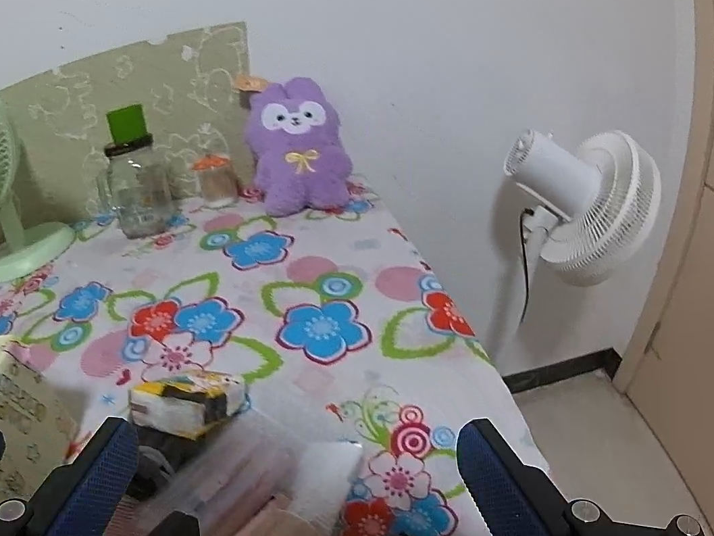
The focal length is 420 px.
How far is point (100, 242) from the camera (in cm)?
57.4
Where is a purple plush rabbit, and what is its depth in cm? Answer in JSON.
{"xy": [301, 163], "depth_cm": 53.5}
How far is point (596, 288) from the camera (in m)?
0.910
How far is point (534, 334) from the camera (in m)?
0.980
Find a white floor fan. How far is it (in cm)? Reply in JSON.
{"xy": [598, 193], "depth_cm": 51.7}
